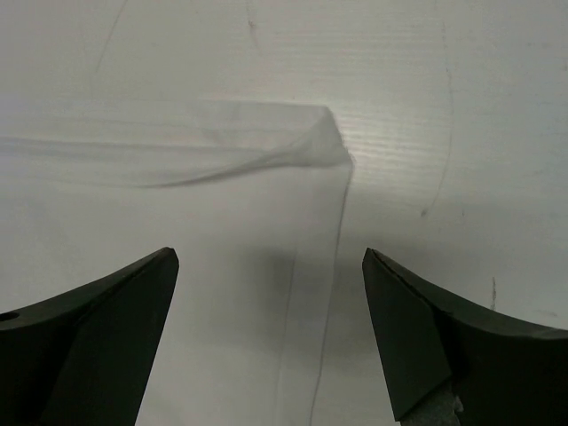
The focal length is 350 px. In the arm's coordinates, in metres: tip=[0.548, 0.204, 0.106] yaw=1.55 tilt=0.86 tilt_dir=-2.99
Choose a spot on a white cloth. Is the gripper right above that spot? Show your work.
White cloth: at (237, 185)
Where the gripper would land: (300, 237)
Error right in the image: about -0.044 m
Error up in the image: about 0.034 m
Image right, in the arm's axes = (cos(yaw), sin(yaw)) = (cos(1.55), sin(1.55)) = (0.021, 1.000)
Image up, in the arm's axes = (-sin(yaw), cos(yaw)) = (-1.000, 0.021)
Move = error right * image right + error up * image up = -0.044 * (0.021, 1.000) + 0.034 * (-1.000, 0.021) = (-0.035, -0.043) m
Goal = tip + move = (0.548, 0.204) + (-0.035, -0.043) = (0.513, 0.161) m
Length of the move = sqrt((-0.035)^2 + (-0.043)^2) = 0.055 m
Lined up (within 0.02 m)? 0.055 >= 0.02, so no
